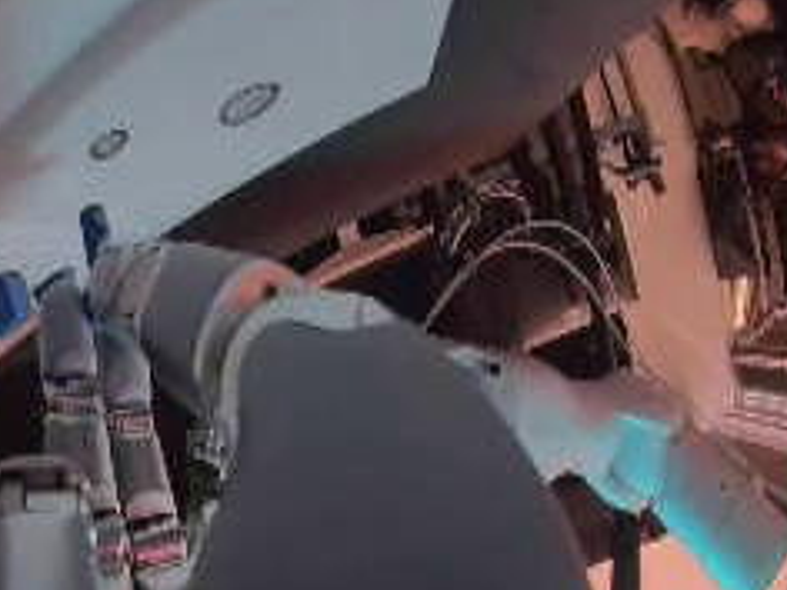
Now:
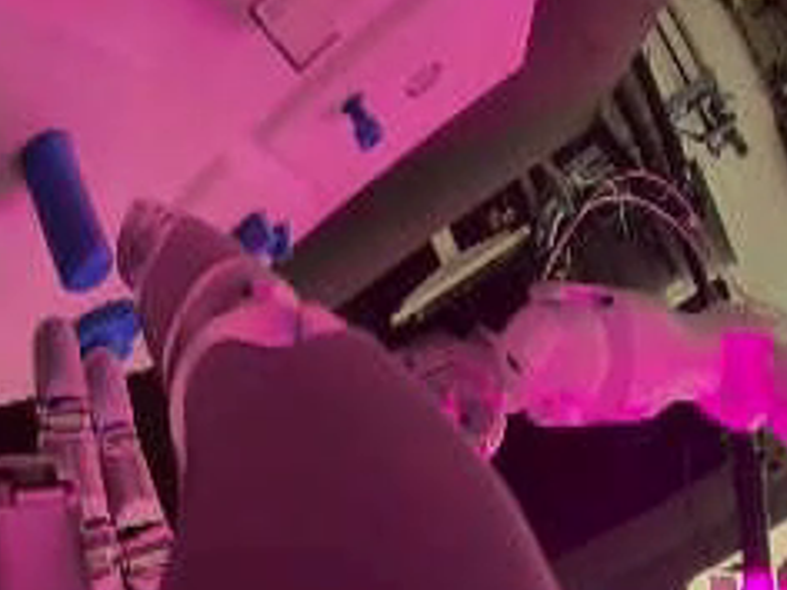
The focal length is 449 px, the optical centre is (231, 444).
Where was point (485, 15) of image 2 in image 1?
[367, 0]
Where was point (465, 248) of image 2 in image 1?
[368, 237]
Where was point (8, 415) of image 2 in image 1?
out of view
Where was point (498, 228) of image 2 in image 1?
[405, 221]
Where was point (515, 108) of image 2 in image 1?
[419, 123]
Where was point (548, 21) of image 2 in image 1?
[475, 27]
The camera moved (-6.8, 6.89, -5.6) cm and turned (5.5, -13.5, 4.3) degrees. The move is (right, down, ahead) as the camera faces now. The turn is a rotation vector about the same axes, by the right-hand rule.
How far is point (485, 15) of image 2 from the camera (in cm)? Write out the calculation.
Match in image 1: (367, 0)
Lens distortion: too large to triangulate
Depth by eye ~ 16.9 cm
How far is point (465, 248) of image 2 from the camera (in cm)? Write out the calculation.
Match in image 1: (368, 237)
Lens distortion: too large to triangulate
Depth by eye ~ 144.0 cm
